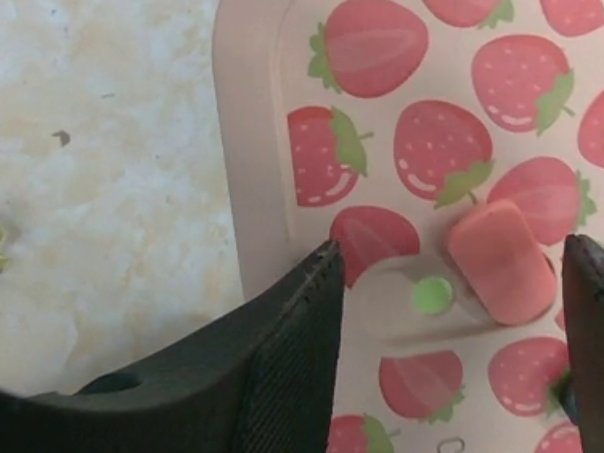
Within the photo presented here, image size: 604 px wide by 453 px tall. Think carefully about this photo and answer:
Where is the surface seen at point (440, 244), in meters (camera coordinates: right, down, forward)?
(0.032, 0.004, 0.157)

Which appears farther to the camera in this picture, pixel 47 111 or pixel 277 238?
pixel 47 111

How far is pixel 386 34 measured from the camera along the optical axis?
0.142 m

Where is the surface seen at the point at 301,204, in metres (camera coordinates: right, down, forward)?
(0.000, -0.005, 0.155)

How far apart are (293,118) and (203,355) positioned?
0.070 meters

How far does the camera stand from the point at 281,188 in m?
0.155

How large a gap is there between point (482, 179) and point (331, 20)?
0.157 ft

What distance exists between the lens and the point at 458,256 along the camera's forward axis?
153mm

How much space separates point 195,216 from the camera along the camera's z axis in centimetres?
40.4

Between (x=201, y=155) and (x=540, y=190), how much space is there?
0.281 meters

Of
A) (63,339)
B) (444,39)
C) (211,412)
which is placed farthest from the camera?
(63,339)

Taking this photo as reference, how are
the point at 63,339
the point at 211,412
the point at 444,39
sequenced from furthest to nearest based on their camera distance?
the point at 63,339, the point at 444,39, the point at 211,412

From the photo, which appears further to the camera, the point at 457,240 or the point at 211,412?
the point at 457,240

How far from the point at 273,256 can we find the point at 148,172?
26.1 cm

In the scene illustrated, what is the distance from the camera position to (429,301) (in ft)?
0.529

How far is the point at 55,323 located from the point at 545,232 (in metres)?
0.302

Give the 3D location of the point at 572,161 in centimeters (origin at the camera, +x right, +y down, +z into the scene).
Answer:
(6.1, -1.5, 15.0)

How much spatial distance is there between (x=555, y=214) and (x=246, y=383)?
0.319 feet

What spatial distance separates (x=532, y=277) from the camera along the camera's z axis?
156mm

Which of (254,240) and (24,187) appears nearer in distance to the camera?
(254,240)

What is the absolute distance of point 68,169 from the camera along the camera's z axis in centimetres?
40.4

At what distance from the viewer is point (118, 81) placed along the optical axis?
0.412 m

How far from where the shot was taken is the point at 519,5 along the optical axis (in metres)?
0.139
